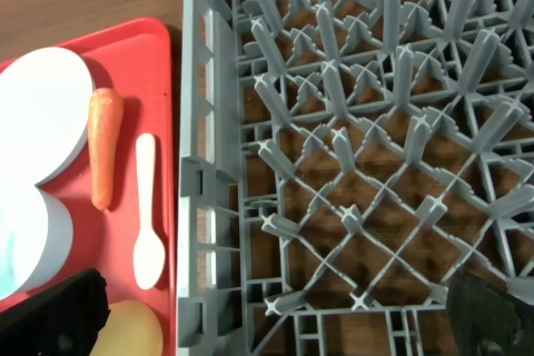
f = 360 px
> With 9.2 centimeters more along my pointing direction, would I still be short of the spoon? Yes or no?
Yes.
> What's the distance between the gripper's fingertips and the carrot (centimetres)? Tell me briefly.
approx 33.9 centimeters
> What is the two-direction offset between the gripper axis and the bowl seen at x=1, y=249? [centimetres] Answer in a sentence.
Shift 30.1 centimeters left and 18.5 centimeters down.
